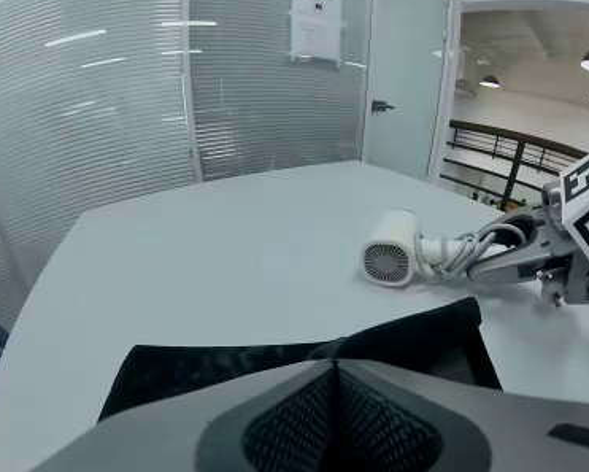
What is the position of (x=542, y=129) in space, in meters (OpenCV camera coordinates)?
(4.755, -2.210, 2.994)

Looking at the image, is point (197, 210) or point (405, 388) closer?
point (405, 388)

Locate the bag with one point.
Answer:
(443, 337)

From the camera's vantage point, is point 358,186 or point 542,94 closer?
point 358,186

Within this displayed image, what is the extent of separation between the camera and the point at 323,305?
267 mm

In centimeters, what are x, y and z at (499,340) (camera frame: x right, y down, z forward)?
(21.3, 11.3, 18.4)

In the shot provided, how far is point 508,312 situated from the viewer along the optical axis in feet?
0.696

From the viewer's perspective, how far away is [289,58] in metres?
1.072

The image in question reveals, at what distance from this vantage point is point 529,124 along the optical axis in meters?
3.159

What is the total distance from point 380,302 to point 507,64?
19.055ft

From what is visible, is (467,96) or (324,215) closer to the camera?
(324,215)

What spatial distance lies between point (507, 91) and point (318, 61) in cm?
494.5

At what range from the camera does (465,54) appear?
10.992ft

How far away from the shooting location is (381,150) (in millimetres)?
1603

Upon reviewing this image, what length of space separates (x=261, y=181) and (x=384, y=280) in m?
0.505

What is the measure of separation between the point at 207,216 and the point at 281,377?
0.456 metres

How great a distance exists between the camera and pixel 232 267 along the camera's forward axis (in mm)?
341

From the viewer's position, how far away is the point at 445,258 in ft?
0.840

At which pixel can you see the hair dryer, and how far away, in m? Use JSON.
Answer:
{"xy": [391, 253], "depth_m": 0.272}
